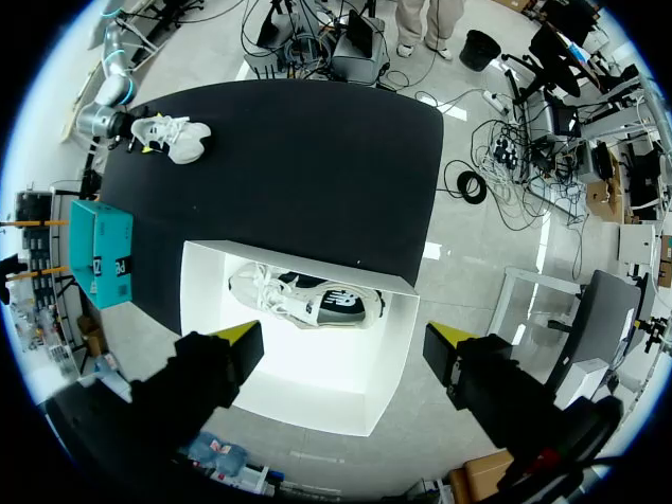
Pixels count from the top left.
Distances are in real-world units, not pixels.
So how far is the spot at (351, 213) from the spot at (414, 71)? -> 1.39m
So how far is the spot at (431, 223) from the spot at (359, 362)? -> 0.95m
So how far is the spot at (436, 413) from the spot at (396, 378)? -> 1.55m
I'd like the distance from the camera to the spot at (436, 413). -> It's about 1.25m away.
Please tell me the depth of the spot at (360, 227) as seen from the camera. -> Maybe 0.42m.
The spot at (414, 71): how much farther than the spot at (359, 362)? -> About 0.61m.
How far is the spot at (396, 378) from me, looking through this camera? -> That's 0.30m.
